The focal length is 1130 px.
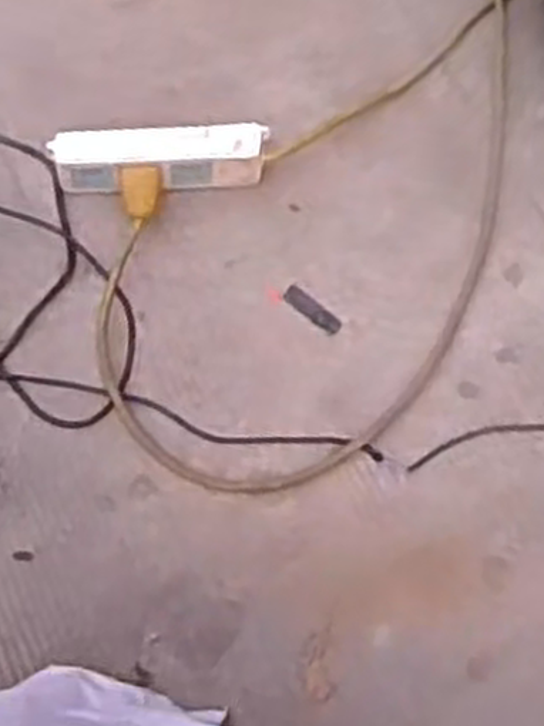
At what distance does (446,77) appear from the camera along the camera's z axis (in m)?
1.023

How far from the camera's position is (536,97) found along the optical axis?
1.016 meters

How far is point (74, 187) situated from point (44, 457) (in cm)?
23.3

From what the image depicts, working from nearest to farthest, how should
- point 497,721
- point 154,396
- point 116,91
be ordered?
point 497,721
point 154,396
point 116,91

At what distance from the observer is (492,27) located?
3.427 ft

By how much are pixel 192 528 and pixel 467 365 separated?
0.256m

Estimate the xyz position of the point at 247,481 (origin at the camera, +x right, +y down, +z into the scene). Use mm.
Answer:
(-19, 91, 868)

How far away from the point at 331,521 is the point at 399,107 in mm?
387

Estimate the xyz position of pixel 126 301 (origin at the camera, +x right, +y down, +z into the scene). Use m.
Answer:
(-0.118, -0.050, 0.918)

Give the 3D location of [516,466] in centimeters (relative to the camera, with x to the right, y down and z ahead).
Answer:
(18.8, 8.0, 87.6)

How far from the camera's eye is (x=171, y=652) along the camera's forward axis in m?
0.808

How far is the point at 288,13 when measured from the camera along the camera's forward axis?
106.1 centimetres

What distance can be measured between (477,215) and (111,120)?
330 millimetres

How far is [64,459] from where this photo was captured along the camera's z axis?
2.862 feet

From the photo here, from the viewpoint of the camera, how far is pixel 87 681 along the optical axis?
2.441 ft

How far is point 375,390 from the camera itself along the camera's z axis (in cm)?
90.3

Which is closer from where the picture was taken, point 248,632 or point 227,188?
point 248,632

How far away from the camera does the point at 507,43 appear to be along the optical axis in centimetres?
103.5

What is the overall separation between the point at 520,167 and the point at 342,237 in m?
0.171

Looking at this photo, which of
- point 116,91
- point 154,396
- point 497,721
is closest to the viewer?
point 497,721

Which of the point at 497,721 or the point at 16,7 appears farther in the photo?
the point at 16,7

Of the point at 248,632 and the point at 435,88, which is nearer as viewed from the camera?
the point at 248,632

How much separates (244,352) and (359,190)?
0.178m
